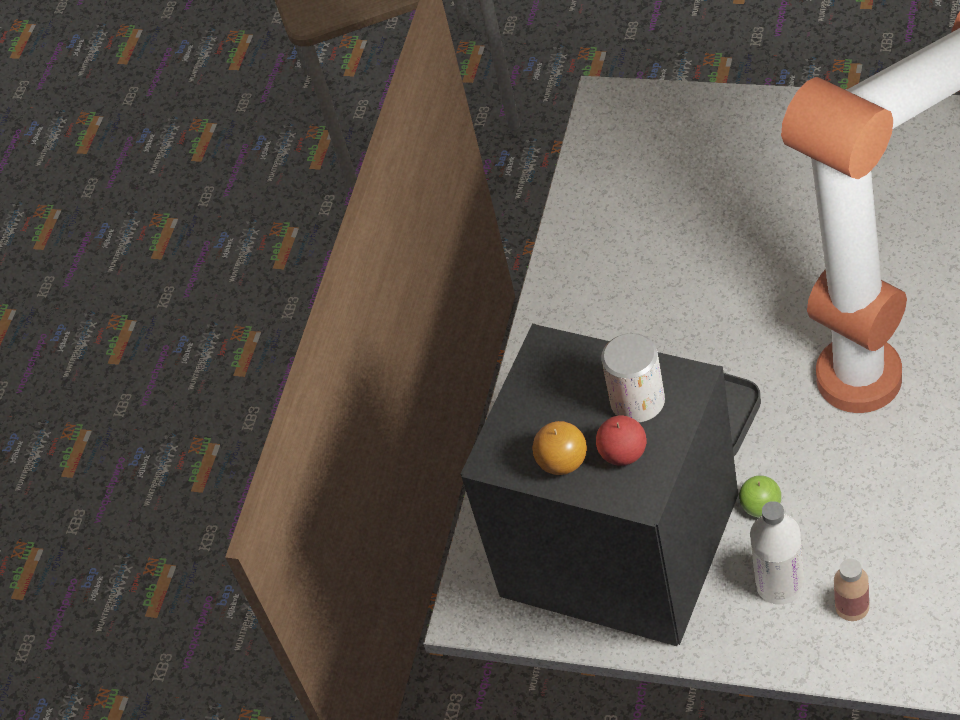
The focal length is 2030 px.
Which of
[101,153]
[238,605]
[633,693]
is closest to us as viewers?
[633,693]

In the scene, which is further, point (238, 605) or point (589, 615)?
point (238, 605)

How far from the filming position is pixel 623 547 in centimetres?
270.6

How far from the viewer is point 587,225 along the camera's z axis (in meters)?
3.38

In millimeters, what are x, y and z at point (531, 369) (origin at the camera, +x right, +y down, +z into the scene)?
(72, 13, 2812)

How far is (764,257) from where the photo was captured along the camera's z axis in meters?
3.27

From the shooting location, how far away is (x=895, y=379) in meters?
3.05

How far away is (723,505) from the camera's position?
9.653ft

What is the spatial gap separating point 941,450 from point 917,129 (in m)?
0.65

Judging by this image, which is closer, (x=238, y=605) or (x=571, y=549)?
(x=571, y=549)

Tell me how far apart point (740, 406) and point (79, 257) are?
1.89 m

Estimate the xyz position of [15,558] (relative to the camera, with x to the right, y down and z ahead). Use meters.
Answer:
(-0.918, 0.392, 4.004)

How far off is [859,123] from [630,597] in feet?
2.40

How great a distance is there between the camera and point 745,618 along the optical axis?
2.89 m

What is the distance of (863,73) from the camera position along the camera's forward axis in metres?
4.40

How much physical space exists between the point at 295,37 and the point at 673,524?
1760 mm

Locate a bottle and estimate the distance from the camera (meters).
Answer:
(851, 591), 2.798 meters

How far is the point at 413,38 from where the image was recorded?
3.42 meters
